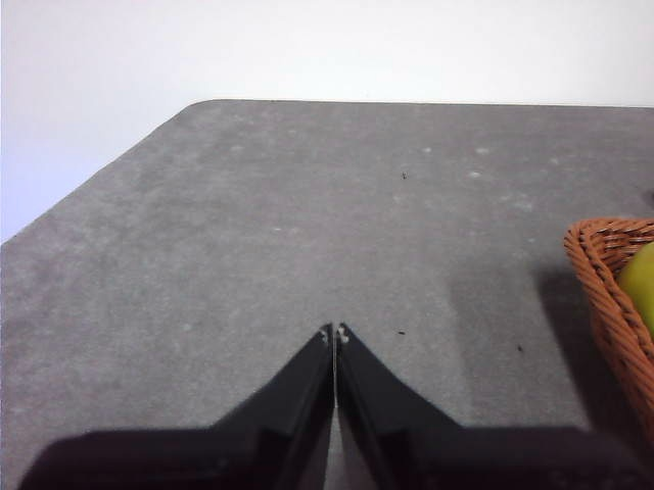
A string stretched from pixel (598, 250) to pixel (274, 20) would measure 60 centimeters.
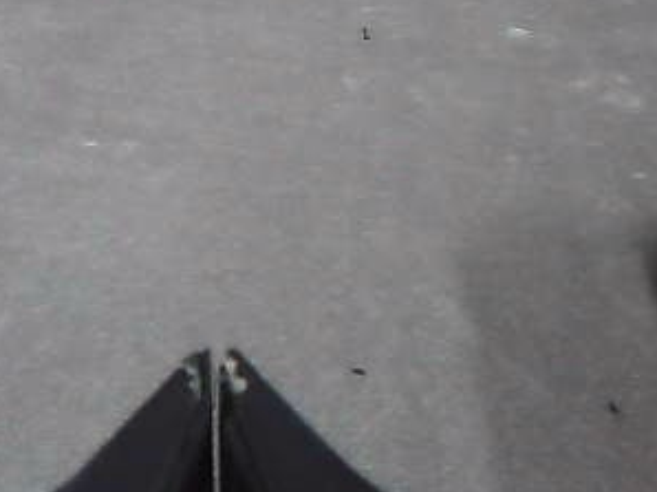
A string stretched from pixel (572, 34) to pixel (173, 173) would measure 24 centimeters.
